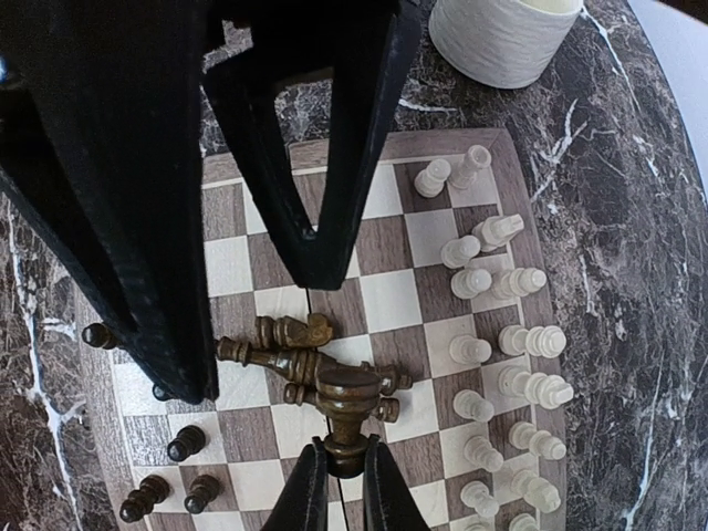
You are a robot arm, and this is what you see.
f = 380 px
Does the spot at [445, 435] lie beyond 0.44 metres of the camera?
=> No.
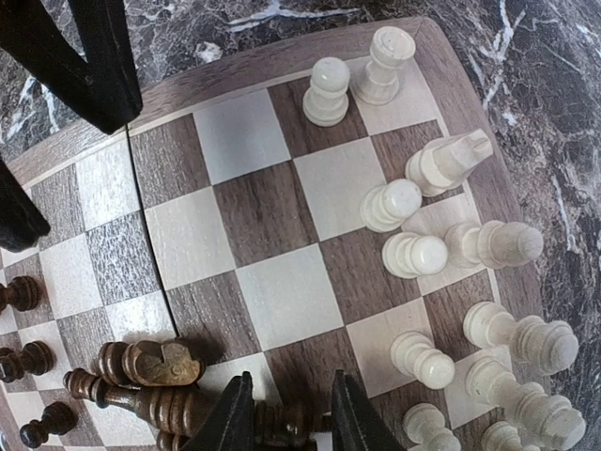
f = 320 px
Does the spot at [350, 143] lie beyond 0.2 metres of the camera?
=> No.
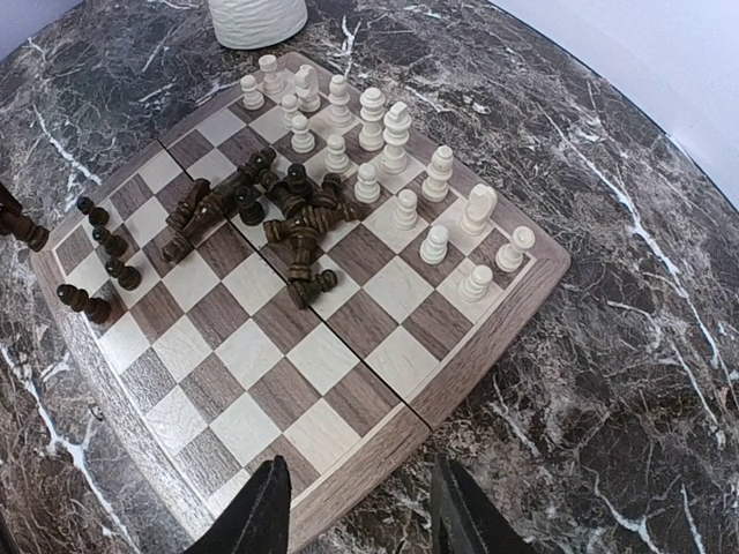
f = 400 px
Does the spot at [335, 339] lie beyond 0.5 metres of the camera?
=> No.
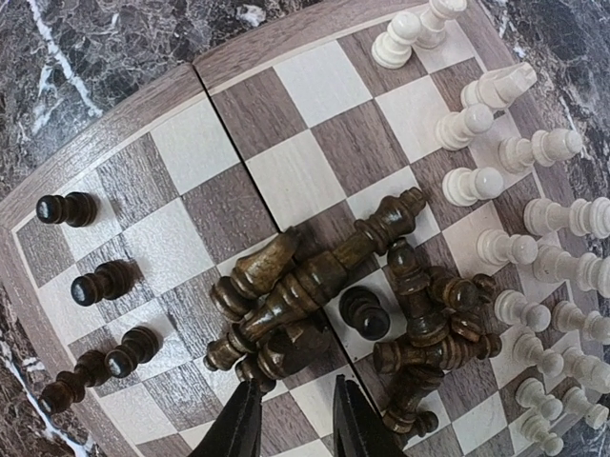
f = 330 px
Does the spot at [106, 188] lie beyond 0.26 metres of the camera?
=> No.
